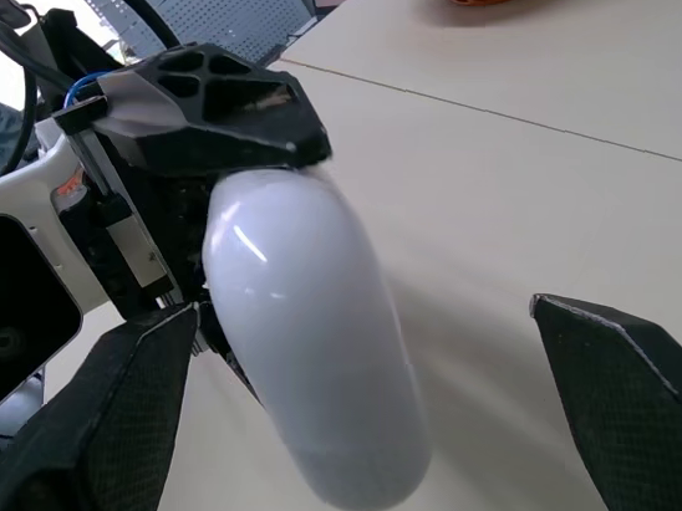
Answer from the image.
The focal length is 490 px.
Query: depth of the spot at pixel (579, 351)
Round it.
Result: Roughly 3in.
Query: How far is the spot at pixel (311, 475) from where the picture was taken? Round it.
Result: Roughly 3in.
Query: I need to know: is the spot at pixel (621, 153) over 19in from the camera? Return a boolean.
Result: False
